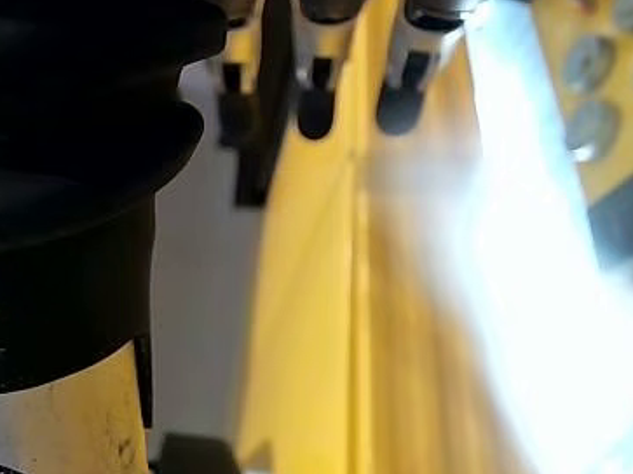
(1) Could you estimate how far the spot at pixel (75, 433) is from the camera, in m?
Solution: Around 0.064 m
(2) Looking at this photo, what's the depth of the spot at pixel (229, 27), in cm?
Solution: Around 11.9 cm
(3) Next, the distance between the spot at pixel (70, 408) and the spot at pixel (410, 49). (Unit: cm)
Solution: Around 11.7 cm
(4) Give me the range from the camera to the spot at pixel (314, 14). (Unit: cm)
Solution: Around 12.2 cm
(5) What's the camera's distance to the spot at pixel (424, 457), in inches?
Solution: Around 6.7 in
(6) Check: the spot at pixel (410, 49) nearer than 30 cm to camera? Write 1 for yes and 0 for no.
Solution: 1
